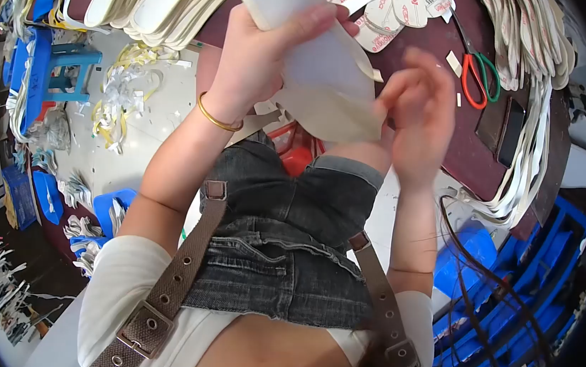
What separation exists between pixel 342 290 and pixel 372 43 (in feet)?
1.09

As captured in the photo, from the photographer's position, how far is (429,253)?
0.876 ft

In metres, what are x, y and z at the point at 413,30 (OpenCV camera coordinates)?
(0.202, -0.243, 0.249)

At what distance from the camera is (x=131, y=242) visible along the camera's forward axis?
163 mm

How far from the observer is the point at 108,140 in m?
1.01

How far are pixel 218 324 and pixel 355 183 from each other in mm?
372

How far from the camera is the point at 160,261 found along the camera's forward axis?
16.6 cm

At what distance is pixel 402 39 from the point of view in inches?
10.15

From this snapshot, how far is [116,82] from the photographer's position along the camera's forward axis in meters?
0.84

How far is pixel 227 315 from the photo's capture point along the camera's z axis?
156mm

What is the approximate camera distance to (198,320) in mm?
137

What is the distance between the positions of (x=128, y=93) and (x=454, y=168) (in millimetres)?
1492

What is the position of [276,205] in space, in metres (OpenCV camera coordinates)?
(-0.027, 0.036, 0.360)

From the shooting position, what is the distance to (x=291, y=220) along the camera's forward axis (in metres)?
0.35

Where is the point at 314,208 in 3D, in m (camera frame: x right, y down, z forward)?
(0.038, 0.044, 0.384)
